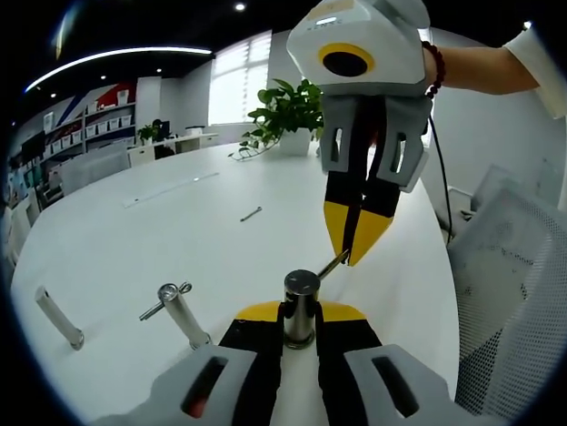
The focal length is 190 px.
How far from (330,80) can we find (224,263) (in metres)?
0.195

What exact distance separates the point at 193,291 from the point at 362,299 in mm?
160

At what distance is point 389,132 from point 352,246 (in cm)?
8.4

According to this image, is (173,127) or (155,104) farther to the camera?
(173,127)

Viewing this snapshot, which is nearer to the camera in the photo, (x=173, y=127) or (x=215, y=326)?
(x=215, y=326)

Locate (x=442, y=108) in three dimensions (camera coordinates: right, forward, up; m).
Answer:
(1.813, 1.420, 1.247)

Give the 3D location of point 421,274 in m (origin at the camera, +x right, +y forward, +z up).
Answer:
(0.164, 0.180, -0.073)

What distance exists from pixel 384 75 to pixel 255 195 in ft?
1.099

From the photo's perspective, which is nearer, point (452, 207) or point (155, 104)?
point (452, 207)

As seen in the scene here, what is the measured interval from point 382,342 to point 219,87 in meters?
4.433

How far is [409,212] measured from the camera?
0.339 meters

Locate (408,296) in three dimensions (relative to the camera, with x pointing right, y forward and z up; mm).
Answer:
(126, 153, -85)

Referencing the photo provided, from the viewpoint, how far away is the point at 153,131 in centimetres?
242.3

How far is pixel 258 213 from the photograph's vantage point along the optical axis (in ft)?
1.026

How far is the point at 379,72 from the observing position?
2.75 inches

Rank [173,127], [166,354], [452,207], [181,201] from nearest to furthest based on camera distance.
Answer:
[166,354]
[181,201]
[452,207]
[173,127]

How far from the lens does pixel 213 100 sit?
3.489 meters

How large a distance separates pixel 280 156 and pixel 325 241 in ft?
2.103

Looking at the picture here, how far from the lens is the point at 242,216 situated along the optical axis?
11.93 inches

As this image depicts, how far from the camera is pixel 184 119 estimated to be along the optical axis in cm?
425.4

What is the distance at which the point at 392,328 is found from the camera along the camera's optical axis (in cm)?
12.4

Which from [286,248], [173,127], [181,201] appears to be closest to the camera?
[286,248]

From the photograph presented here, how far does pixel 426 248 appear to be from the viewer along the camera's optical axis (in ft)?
0.738
